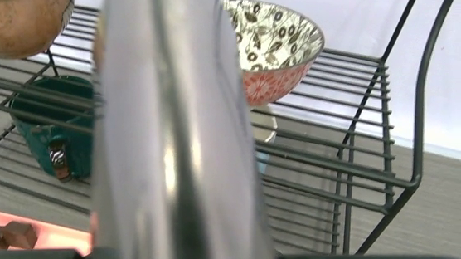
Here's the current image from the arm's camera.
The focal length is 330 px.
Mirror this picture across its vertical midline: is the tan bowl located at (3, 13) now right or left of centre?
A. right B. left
A
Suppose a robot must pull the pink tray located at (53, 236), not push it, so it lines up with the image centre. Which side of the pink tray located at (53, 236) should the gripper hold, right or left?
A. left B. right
B
